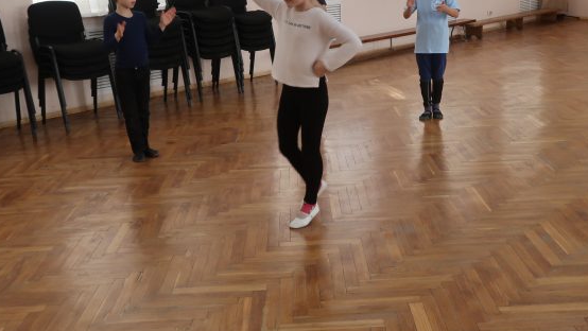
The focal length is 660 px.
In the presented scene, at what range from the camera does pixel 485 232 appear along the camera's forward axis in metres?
3.22

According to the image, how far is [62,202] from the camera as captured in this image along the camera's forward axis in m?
3.90

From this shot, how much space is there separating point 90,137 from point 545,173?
342 centimetres

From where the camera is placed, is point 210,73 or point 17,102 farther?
point 210,73

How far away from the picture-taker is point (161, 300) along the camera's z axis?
2.73m

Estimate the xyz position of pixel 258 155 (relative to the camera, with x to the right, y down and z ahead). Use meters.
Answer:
(-0.25, -0.07, 4.62)

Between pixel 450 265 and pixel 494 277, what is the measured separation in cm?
20

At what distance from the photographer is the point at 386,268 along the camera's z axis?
2.90 m

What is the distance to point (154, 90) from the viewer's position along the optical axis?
22.4 ft

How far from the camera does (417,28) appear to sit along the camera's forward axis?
203 inches

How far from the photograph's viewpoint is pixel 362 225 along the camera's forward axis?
133 inches

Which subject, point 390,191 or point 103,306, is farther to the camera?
point 390,191

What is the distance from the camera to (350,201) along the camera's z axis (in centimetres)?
372

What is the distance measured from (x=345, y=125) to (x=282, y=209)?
6.01 feet

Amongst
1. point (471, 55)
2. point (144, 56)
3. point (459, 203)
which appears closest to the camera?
point (459, 203)

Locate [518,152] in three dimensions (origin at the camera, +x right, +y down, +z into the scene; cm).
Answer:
(151, -9, 444)

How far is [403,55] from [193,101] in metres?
3.57

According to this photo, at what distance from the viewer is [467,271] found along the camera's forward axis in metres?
2.85

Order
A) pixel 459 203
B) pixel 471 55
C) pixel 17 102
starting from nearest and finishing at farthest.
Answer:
pixel 459 203, pixel 17 102, pixel 471 55

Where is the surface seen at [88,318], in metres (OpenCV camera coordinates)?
(-0.79, 0.59, 2.62)

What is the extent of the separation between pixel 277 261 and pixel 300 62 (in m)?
0.92

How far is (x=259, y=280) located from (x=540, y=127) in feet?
9.94

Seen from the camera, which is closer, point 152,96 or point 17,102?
point 17,102
